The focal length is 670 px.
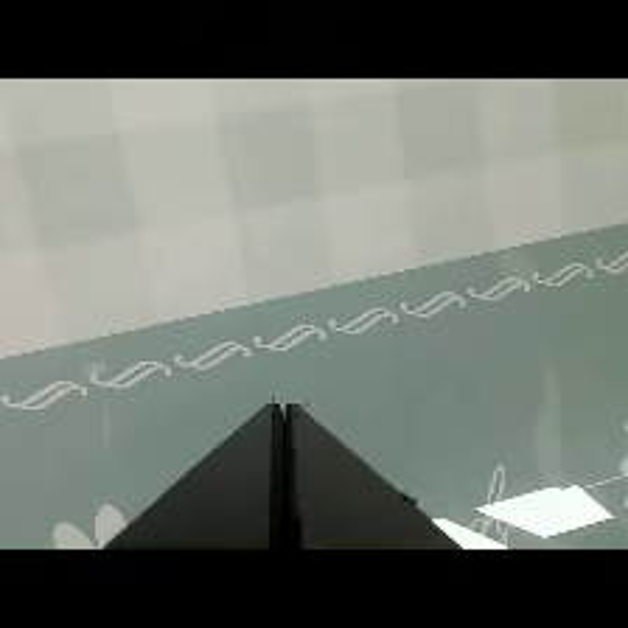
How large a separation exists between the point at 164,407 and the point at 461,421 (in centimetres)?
14.3

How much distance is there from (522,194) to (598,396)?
0.375ft

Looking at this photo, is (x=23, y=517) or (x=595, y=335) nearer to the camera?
(x=23, y=517)

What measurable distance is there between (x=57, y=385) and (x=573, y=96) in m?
0.265

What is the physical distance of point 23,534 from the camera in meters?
0.279

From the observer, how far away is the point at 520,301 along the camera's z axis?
32.6 centimetres

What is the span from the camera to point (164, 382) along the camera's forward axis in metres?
0.285

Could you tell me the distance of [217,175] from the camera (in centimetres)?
27.7

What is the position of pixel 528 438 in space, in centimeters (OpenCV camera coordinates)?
(11.9, 5.8, 34.0)

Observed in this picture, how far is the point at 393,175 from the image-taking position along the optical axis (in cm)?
29.8

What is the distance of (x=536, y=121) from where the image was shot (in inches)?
12.29

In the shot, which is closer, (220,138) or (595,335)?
(220,138)

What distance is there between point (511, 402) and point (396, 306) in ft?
0.264

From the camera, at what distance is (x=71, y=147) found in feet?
0.853

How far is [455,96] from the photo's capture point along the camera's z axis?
0.982 ft

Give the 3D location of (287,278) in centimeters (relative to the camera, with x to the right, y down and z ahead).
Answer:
(-0.2, -2.0, 29.2)

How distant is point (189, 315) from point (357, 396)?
8.7 cm

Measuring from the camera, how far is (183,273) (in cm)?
28.0

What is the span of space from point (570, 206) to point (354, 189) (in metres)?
0.111

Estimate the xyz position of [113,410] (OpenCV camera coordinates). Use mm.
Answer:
(-75, 36, 281)
